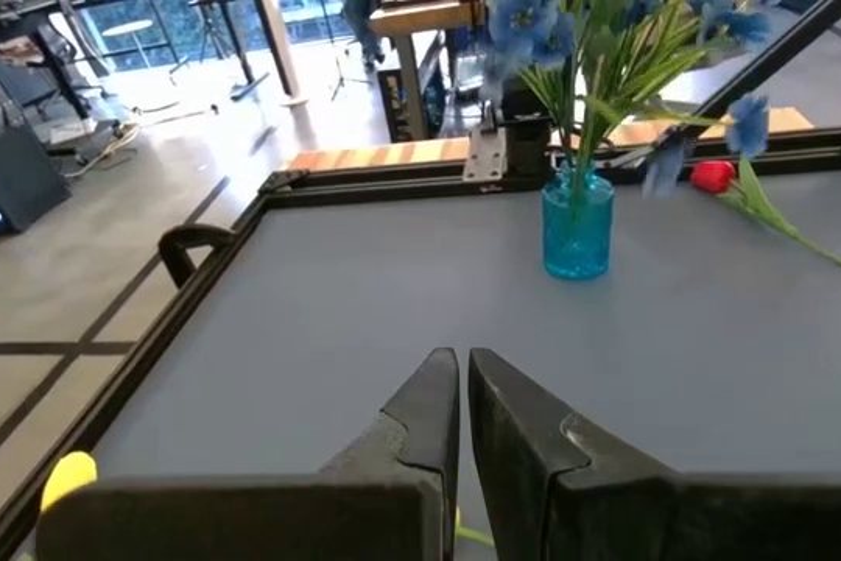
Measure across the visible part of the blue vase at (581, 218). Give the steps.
Real size ≈ 6.2 cm
Edge pixels: (542, 218), (612, 218)
Size in pixels = 612 - 542 = 70 px
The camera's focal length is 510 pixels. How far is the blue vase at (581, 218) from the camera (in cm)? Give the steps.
Distance = focal length × real size / size in pixels = 510 × 6.2 / 70 = 45.2 cm
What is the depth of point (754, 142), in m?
0.311
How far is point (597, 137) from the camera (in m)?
0.395
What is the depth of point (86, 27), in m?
4.189
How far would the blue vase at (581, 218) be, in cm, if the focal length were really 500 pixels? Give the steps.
Distance = focal length × real size / size in pixels = 500 × 6.2 / 70 = 44.3 cm
